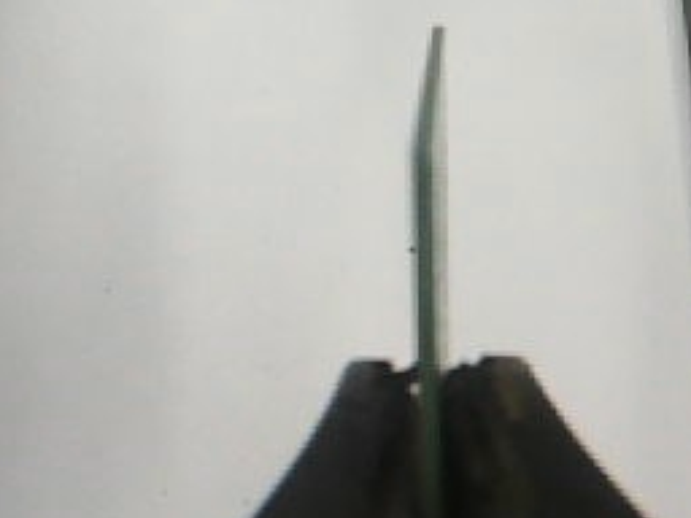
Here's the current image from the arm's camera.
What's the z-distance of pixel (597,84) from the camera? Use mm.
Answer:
363 millimeters
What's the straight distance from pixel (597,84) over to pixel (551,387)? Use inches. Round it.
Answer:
3 inches
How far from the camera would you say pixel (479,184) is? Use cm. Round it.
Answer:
35 centimeters
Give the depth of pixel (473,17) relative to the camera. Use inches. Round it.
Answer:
14 inches
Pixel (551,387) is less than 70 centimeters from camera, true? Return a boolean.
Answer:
True
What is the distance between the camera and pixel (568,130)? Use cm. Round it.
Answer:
36 centimeters
